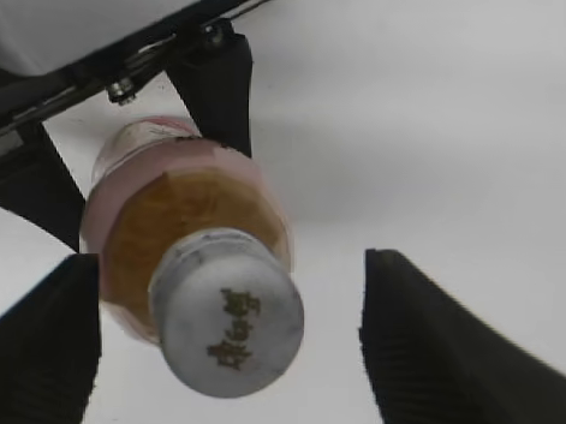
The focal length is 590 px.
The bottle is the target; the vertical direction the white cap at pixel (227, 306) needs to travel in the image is up.
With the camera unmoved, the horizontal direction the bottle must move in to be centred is right.
